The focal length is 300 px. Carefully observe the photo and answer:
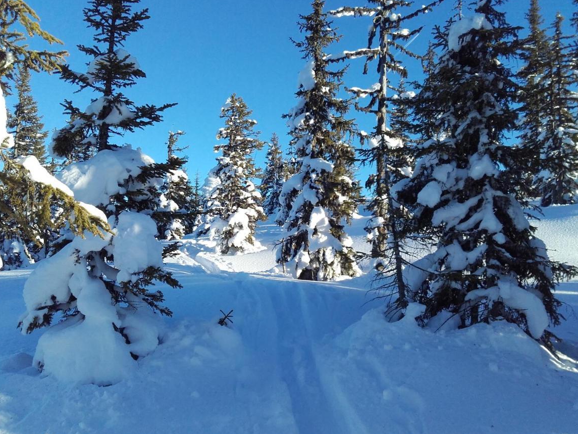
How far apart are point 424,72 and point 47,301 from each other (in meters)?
20.5

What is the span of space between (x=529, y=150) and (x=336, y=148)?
29.8ft

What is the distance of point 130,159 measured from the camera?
6757 millimetres

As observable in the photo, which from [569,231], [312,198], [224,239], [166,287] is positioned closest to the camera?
[166,287]

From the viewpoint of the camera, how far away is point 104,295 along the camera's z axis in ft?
20.4

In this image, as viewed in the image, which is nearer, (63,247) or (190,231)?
(63,247)

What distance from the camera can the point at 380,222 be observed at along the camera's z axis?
49.8 ft

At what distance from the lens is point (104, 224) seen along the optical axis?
475 cm

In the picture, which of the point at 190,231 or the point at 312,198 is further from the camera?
the point at 190,231

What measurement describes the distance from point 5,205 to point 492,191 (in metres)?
8.98

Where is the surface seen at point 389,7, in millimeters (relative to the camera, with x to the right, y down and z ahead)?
(4695, -9715, 13845)

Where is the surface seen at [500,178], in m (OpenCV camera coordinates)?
(4.85, -0.88, 6.87)

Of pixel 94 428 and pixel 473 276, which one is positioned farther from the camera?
pixel 473 276

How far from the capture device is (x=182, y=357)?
634cm

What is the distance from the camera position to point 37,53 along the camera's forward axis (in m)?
5.16

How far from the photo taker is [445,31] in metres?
8.29

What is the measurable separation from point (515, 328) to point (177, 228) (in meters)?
33.9

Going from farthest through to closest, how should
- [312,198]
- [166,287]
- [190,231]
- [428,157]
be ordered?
[190,231] > [312,198] > [166,287] > [428,157]

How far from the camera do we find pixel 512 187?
6.97 meters

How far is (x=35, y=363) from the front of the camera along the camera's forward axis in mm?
5880

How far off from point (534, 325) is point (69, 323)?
958 cm

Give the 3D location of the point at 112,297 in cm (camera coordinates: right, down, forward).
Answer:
(-386, 175, 653)

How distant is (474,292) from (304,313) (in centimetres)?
496
